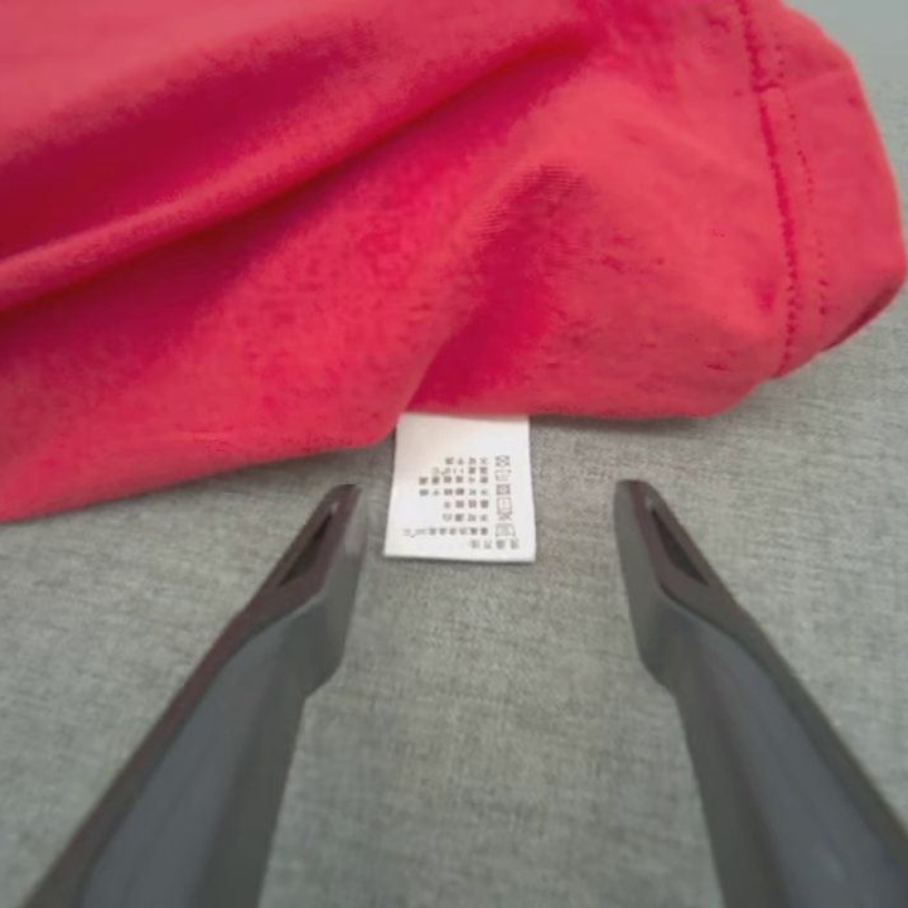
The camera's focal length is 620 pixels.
**Can I get the width of the white care label @ 460,488? I need it in mm.**
26 millimetres

